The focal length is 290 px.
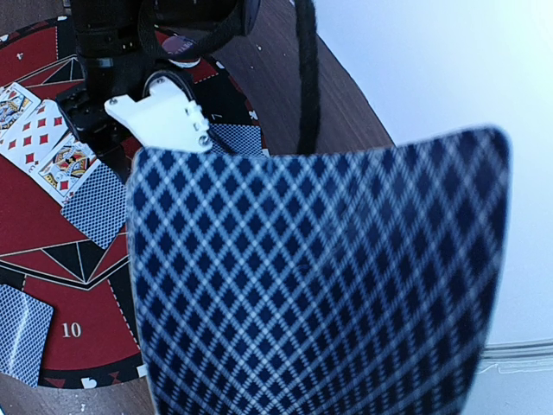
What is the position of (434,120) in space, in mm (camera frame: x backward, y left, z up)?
(-458, -272, 150)

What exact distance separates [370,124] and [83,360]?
549 millimetres

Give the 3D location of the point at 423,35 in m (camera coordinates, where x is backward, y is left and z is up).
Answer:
(-0.402, -0.244, 0.290)

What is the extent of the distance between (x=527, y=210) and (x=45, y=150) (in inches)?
27.24

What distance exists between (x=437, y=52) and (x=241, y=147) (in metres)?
0.365

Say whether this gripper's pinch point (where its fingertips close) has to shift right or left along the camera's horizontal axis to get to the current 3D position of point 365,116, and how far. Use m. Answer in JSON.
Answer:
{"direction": "right", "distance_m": 0.154}

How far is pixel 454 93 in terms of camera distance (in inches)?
16.11

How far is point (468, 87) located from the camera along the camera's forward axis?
15.21 inches

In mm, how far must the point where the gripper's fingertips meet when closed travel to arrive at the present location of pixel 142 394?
227

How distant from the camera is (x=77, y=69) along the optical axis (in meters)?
0.284

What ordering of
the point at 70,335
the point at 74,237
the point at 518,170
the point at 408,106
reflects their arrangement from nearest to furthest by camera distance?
the point at 70,335, the point at 74,237, the point at 518,170, the point at 408,106

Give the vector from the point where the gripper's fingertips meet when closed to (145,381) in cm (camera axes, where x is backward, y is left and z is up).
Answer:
(-13.6, 13.2, -11.6)

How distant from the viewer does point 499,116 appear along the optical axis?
0.365 meters

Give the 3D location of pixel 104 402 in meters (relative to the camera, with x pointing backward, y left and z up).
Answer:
(-0.201, 0.168, -0.188)

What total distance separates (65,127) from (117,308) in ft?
0.667

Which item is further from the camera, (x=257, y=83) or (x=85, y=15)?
(x=257, y=83)

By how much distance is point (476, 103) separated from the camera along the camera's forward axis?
15.24 inches

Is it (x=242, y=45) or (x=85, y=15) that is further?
(x=242, y=45)

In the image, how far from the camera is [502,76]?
1.100 feet

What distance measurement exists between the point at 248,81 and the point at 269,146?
11.2cm

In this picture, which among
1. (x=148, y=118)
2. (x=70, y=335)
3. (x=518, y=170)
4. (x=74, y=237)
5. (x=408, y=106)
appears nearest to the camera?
(x=148, y=118)

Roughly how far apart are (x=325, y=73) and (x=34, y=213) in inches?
19.66

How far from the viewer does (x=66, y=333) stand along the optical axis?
0.675ft

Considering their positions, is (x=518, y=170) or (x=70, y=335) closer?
(x=70, y=335)

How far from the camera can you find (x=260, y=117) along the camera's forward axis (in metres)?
0.394

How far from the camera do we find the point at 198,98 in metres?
0.355

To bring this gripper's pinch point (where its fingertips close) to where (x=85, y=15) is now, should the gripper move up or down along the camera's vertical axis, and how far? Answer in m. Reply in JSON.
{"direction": "up", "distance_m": 0.168}
